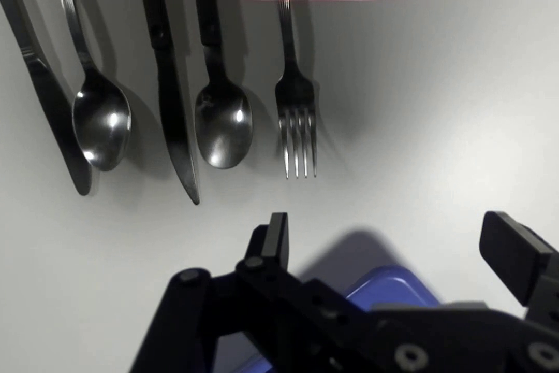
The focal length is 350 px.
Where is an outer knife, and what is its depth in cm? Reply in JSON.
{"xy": [55, 119], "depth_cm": 24.7}
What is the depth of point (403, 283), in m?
0.27
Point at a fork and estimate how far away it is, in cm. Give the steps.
Position in the image: (295, 96)
Opposite edges: (274, 90), (314, 87)
Apparent size = sqrt((314 - 274)**2 + (90 - 87)**2) = 40 px
Actual size ~ 2.7 cm
Distance = focal length * actual size / apparent size = 350 * 2.7 / 40 = 23.6 cm
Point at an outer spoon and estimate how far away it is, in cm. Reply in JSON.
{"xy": [102, 122], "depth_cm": 23.3}
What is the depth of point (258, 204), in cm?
26.7
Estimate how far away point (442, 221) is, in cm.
26.8
